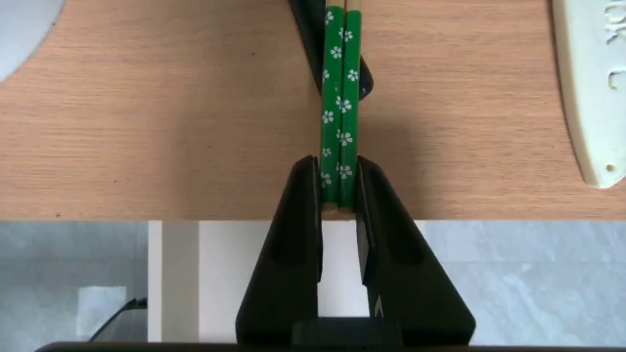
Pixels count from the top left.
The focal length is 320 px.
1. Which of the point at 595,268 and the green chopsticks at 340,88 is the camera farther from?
My answer is the point at 595,268.
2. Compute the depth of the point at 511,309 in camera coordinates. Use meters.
Somewhere near 0.918 m.
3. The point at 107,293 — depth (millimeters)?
About 898 mm.
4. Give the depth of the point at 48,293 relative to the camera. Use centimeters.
The point at 48,293 sits about 89.9 cm away.
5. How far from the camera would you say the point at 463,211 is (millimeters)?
Roughly 131 mm from the viewpoint.
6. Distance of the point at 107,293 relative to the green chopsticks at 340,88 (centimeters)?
My estimate is 104.3 cm.
